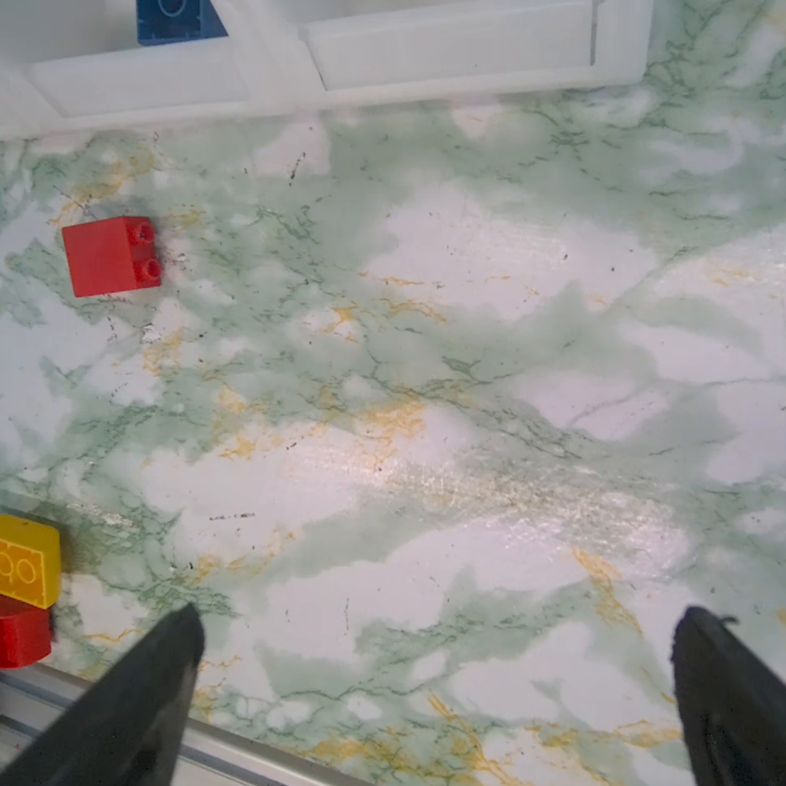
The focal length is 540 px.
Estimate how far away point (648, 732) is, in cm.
22.3
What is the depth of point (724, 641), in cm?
8.4
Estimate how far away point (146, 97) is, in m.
0.203
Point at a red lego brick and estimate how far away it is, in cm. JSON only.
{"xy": [110, 249], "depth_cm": 24.7}
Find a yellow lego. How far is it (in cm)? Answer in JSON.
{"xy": [7, 550], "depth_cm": 29.0}
